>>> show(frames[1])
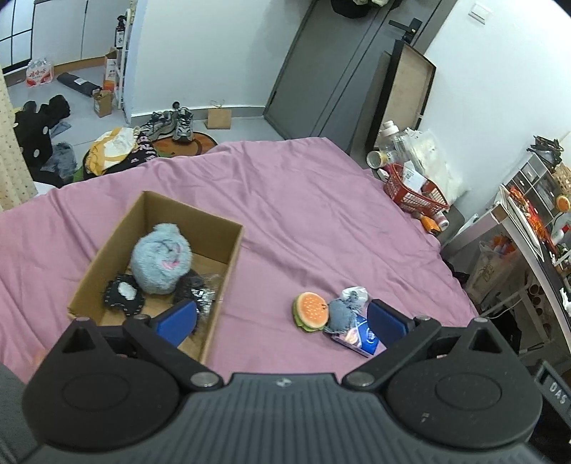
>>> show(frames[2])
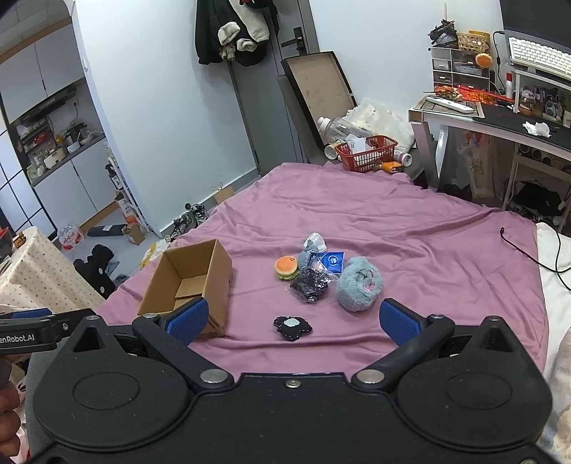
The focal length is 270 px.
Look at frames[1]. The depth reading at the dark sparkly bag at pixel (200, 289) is 28.6 cm.
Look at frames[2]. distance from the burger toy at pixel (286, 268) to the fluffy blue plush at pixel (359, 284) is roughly 15.9 cm
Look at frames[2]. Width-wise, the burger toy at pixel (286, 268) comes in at 4.6 cm.
